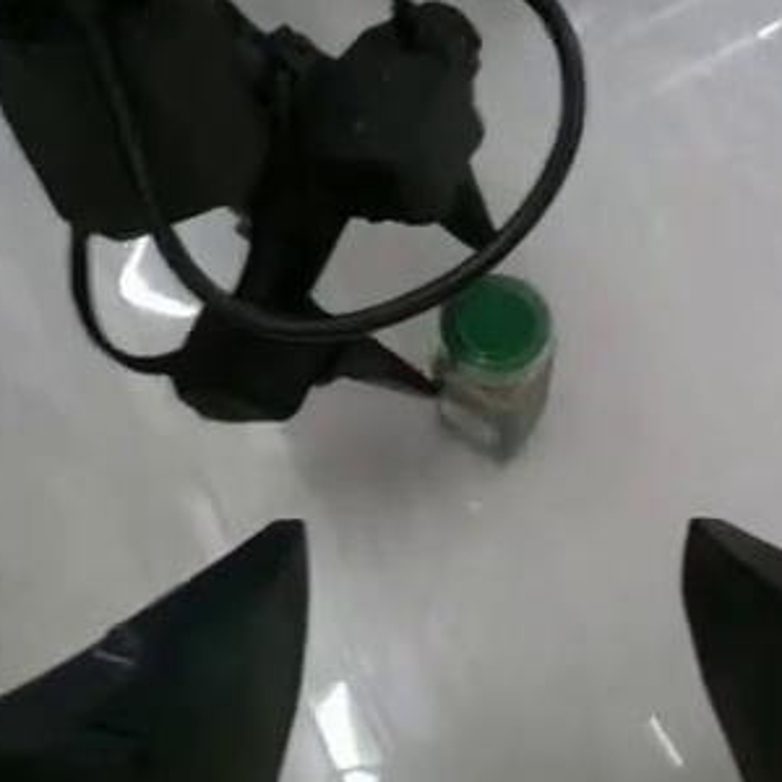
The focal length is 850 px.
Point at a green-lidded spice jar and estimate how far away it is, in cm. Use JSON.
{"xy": [496, 358], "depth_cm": 33.2}
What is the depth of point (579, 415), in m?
0.436
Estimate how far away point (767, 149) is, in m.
0.486
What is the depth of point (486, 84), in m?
0.514
